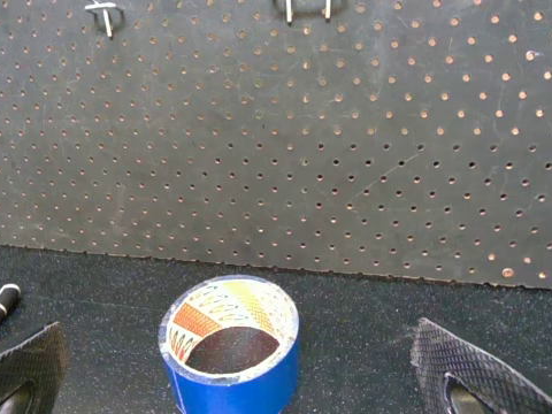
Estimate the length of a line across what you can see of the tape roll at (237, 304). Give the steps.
Real size ≈ 8.3 cm
Opposite edges: (159, 344), (298, 344)
Apparent size = 298 - 159 = 139 px
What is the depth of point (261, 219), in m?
0.343
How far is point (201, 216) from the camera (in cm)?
35.8
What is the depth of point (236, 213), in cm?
34.7
